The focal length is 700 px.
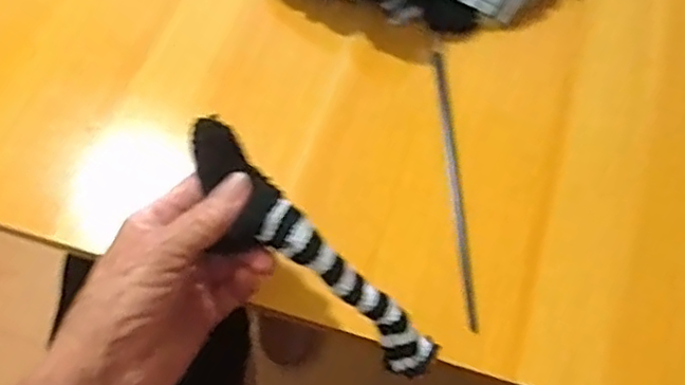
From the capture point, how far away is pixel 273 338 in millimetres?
889

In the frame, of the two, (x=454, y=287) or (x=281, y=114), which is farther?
(x=281, y=114)

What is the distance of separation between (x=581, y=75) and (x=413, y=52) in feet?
0.387

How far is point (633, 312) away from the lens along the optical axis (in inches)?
15.84

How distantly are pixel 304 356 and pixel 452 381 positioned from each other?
0.187 m

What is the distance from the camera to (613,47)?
502mm

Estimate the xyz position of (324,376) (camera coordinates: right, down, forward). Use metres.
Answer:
(-0.023, 0.231, 0.881)

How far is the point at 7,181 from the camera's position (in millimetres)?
456

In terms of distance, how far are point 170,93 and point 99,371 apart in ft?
0.747

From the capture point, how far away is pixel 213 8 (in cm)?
52.5

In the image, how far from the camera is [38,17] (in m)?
0.512

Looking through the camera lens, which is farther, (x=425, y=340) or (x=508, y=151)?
(x=508, y=151)

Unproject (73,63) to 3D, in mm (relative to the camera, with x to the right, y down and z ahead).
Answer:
(-192, -91, 499)

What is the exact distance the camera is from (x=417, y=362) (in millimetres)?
366

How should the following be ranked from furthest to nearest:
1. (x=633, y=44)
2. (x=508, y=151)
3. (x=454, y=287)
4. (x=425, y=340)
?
(x=633, y=44), (x=508, y=151), (x=454, y=287), (x=425, y=340)

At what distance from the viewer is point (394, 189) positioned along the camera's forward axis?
0.443 m

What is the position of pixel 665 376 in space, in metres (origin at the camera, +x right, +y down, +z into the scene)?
(0.176, 0.100, 0.381)

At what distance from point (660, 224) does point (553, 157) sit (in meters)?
0.076

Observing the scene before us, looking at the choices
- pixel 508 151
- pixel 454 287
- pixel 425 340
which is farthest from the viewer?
pixel 508 151

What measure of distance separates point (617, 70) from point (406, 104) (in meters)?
0.151

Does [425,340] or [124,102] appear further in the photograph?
[124,102]

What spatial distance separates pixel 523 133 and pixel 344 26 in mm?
155

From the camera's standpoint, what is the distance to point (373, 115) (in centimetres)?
47.5
